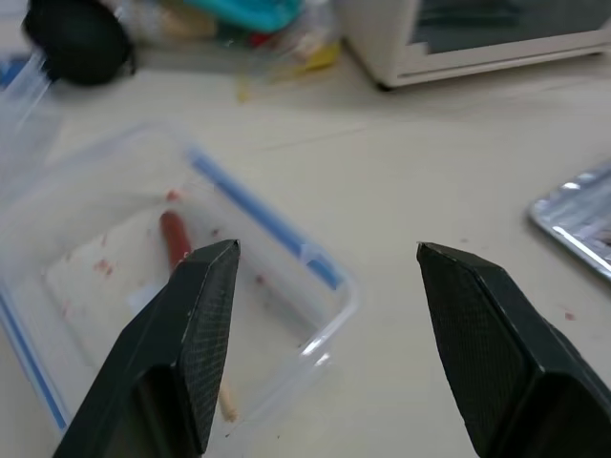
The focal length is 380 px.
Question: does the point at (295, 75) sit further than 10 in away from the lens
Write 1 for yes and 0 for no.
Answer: 1

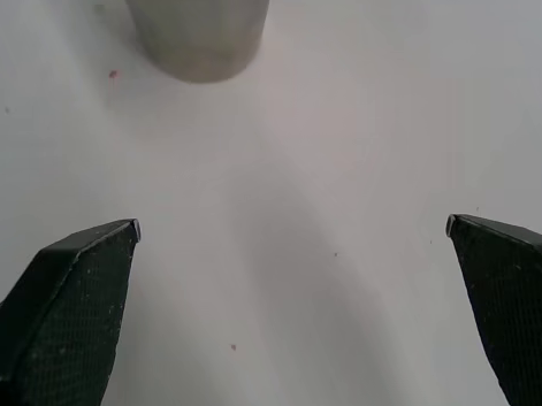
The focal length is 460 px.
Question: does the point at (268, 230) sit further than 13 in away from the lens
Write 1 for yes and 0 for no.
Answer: 0

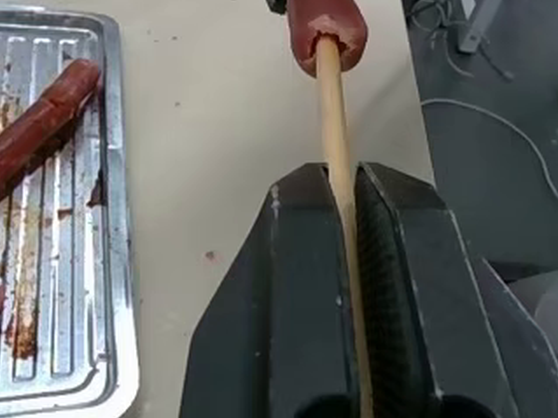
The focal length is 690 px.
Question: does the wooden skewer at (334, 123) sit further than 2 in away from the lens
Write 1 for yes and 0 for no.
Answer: 1

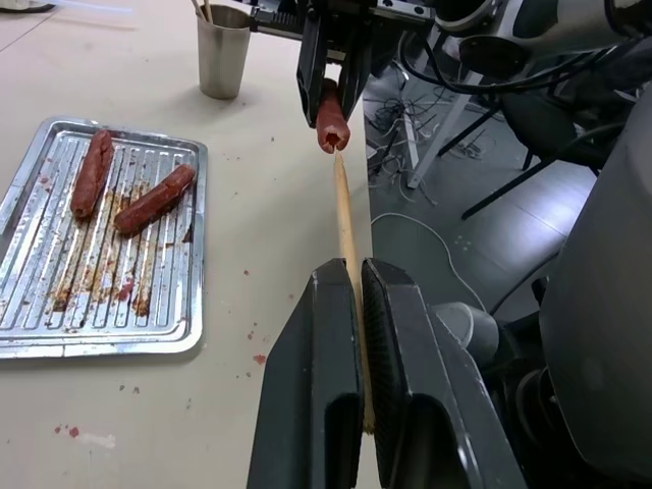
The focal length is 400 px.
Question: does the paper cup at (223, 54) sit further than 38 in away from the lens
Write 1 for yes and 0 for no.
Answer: 0

